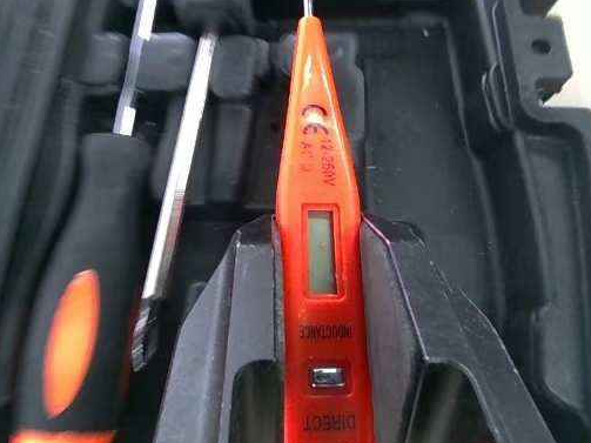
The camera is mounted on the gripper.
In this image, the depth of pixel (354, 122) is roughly 12 cm.
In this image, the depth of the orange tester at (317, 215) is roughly 9 cm.
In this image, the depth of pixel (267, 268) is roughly 7 cm.
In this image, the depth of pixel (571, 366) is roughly 10 cm.
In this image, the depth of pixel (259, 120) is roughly 13 cm.
